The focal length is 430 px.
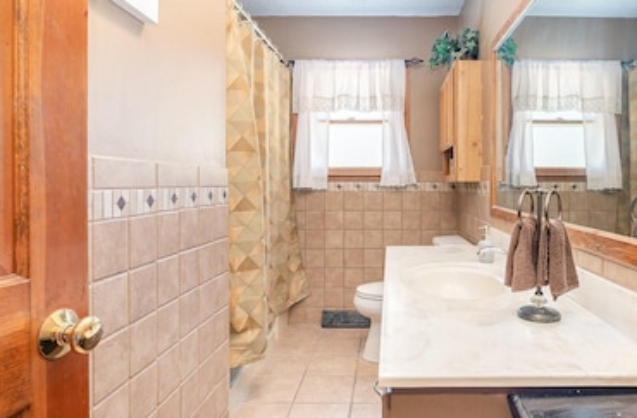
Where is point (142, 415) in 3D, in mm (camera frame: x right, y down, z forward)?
(-486, 589, 1394)

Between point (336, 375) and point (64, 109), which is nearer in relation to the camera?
point (64, 109)

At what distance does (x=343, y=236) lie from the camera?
11.4 feet

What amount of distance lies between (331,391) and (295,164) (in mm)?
1709

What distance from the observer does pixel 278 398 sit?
2.39 metres

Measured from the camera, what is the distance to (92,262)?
45.8 inches

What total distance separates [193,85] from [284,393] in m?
1.64

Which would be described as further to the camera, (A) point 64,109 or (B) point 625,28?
(B) point 625,28

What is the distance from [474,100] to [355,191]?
1305 millimetres

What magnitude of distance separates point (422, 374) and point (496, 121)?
1.63 metres

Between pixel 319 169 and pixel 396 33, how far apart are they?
1241 millimetres

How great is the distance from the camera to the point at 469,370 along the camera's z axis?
79 cm

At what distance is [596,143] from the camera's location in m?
1.12

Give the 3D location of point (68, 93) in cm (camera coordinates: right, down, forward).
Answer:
(-39, -19, 77)

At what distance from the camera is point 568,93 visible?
127 cm

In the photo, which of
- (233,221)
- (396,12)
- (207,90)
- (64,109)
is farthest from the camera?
(396,12)

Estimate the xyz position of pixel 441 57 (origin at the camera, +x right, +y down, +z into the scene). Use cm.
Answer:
(82, -100, 271)

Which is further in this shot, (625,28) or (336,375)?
(336,375)

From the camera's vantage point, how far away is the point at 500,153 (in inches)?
79.5

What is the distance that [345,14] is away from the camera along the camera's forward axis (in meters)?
3.34

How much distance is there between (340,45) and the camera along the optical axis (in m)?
3.40

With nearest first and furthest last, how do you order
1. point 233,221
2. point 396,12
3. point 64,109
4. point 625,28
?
point 64,109, point 625,28, point 233,221, point 396,12

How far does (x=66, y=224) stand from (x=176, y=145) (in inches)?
33.6
